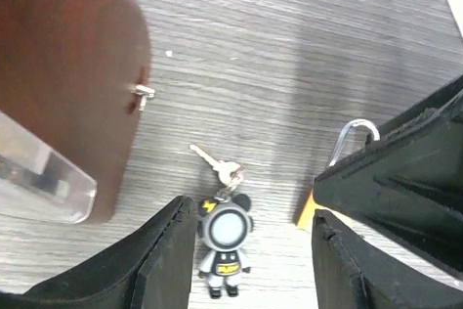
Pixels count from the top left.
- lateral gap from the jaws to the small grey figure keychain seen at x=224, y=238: Left 0.018 m.
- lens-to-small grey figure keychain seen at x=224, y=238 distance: 0.226 m.
